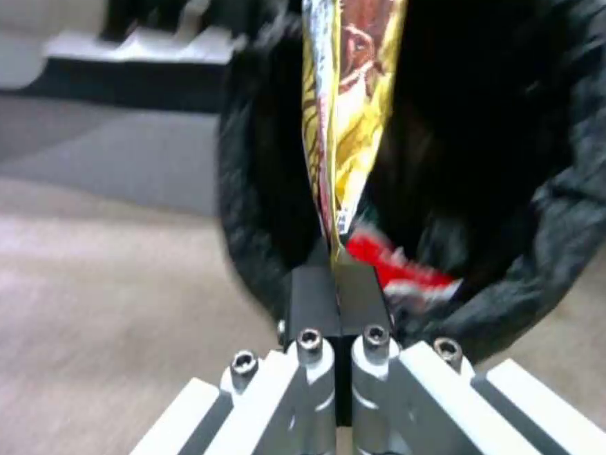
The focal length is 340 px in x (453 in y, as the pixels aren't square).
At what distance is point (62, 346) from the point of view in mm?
512

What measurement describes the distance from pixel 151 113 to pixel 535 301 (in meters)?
0.722

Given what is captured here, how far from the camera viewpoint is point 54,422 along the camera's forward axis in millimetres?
432

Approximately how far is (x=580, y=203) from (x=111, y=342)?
0.582 metres

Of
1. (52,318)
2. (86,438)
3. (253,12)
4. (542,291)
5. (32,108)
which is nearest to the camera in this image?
(542,291)

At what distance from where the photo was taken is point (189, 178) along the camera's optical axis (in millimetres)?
760

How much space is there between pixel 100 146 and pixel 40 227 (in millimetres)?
176

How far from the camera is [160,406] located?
459 mm

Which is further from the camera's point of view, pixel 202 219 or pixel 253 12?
pixel 202 219

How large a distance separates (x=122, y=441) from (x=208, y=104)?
1.562ft

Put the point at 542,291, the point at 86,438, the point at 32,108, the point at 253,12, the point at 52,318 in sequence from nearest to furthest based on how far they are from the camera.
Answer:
the point at 542,291 < the point at 253,12 < the point at 86,438 < the point at 52,318 < the point at 32,108

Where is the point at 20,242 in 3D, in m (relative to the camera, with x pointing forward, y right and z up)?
(0.677, -0.568, -0.022)

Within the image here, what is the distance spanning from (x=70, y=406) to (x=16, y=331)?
167 millimetres

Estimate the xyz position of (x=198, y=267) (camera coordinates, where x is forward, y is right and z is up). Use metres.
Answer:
(0.666, -0.204, -0.058)

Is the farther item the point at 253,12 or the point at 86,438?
the point at 86,438

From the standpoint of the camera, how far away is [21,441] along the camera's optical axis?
0.412m

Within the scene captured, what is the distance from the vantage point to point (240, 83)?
0.260 m

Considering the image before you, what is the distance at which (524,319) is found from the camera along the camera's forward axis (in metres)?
0.192

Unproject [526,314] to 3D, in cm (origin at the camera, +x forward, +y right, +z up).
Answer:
(19.1, 12.5, -3.7)

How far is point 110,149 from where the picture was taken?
759mm

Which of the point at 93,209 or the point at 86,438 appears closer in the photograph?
the point at 86,438

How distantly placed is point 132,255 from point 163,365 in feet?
0.804

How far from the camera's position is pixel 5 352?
0.496m
